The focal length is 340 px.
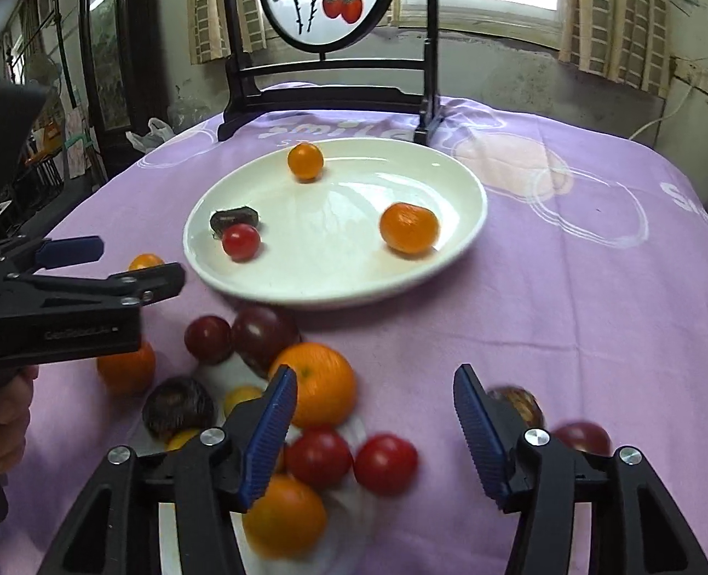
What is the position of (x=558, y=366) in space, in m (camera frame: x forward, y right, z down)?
(0.179, 0.127, 0.050)

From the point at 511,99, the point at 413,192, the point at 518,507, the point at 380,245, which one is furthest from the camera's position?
the point at 511,99

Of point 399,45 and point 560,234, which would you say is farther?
point 399,45

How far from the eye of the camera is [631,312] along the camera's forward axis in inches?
7.59

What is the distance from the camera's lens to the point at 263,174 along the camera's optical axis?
0.344 metres

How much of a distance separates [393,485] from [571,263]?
22.1 cm

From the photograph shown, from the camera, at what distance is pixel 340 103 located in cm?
47.2

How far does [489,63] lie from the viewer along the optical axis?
0.810 meters

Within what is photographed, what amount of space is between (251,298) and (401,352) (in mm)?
95

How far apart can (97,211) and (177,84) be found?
134.1cm

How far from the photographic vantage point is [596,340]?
185 millimetres

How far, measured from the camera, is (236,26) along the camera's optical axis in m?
0.429

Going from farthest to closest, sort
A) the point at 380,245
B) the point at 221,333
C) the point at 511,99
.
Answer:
the point at 511,99 → the point at 380,245 → the point at 221,333

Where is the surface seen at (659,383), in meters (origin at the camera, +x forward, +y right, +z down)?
(0.149, 0.202, 0.066)

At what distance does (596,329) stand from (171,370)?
0.968 feet

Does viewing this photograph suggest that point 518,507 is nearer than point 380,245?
Yes

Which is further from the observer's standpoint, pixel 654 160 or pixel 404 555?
pixel 654 160

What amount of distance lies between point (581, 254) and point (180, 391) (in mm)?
313

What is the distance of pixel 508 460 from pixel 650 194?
0.435 metres

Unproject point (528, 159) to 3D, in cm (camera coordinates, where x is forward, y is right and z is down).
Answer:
(35.5, 21.3, -15.9)

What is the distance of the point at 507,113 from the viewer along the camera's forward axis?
46.5cm

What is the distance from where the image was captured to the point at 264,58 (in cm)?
105.1

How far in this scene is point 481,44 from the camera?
0.775 meters
